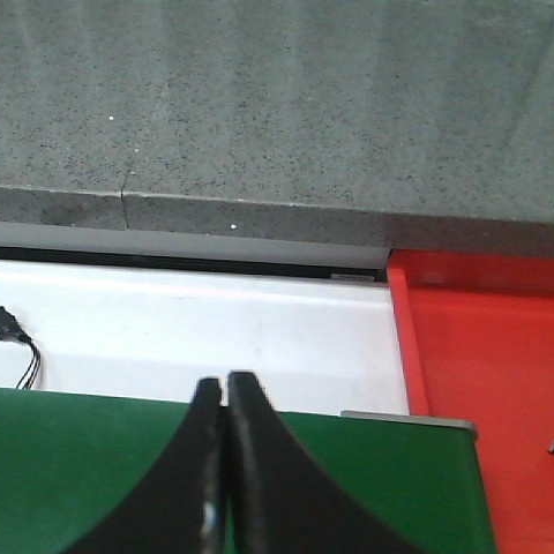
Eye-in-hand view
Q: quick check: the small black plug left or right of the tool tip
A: left
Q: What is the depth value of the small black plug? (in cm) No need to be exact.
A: 47 cm
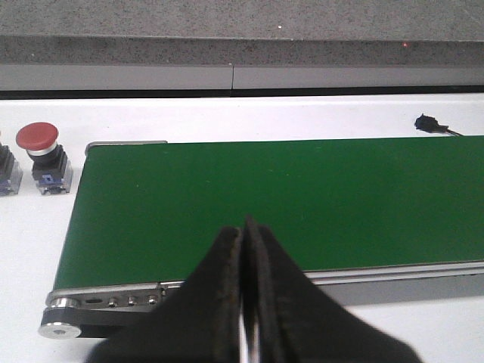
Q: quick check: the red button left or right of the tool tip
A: left
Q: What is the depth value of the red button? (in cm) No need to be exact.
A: 37 cm
